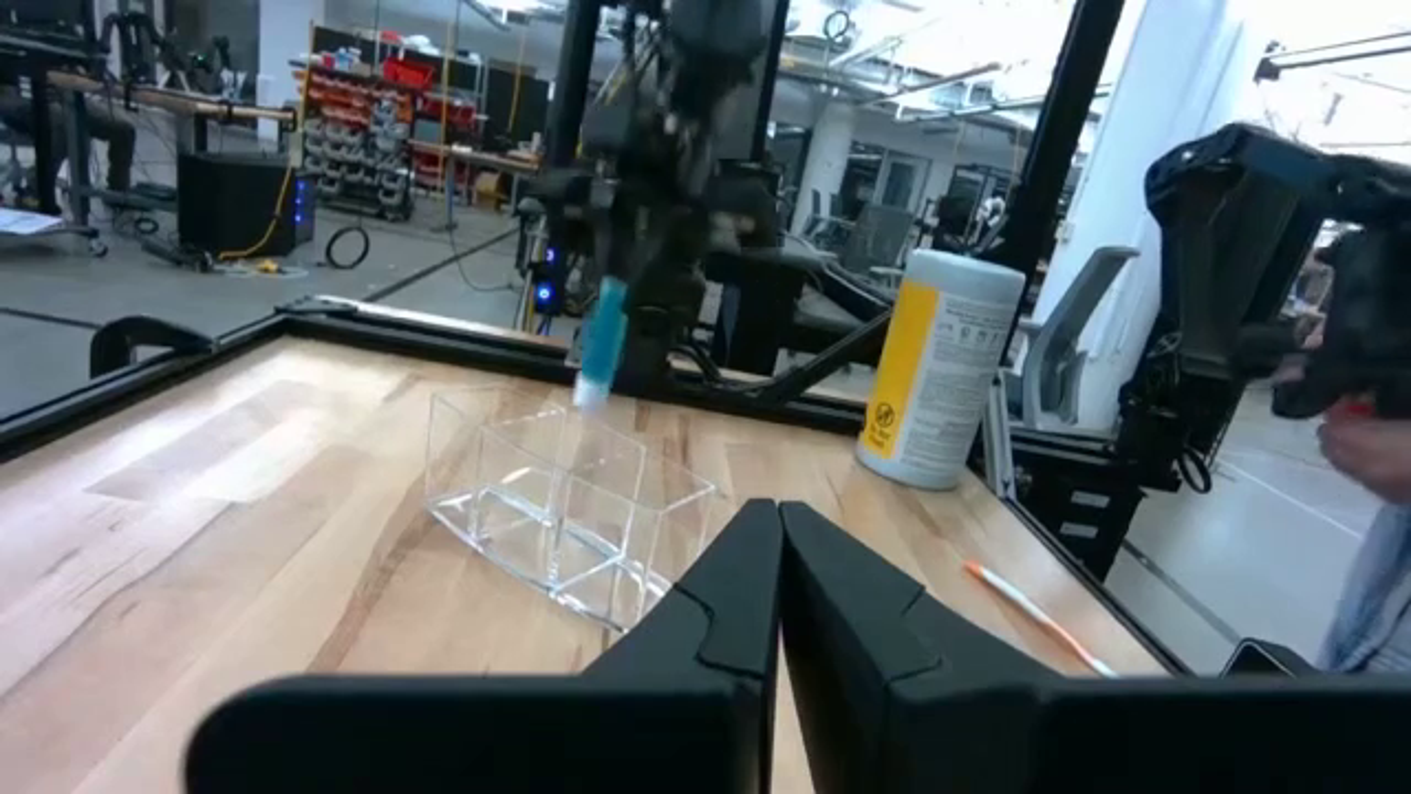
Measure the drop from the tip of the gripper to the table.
169 mm
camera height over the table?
227 mm
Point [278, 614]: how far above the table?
0 mm
